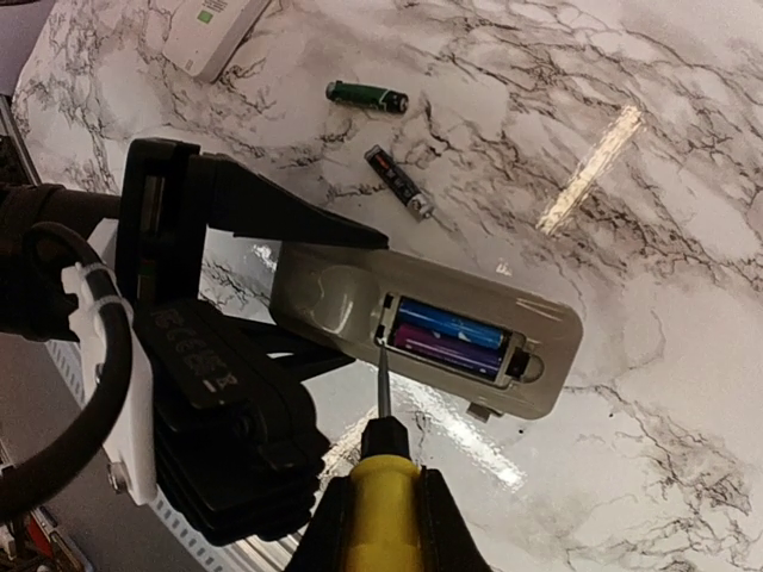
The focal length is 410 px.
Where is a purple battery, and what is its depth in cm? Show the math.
Location: (417, 340)
Edges: (395, 334), (500, 366)
Apparent span = sqrt((500 - 395)^2 + (366 - 334)^2) = 110 px
True span ≈ 4.3 cm
Depth = focal length * true span / apparent span = 410 * 4.3 / 110 = 16.0 cm
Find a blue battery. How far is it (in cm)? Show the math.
Location: (420, 315)
Edges: (399, 308), (503, 341)
Apparent span = sqrt((503 - 399)^2 + (341 - 308)^2) = 109 px
True span ≈ 4.2 cm
Depth = focal length * true span / apparent span = 410 * 4.2 / 109 = 15.8 cm
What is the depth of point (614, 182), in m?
0.158
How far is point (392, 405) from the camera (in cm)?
20.6
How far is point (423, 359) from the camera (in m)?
0.160
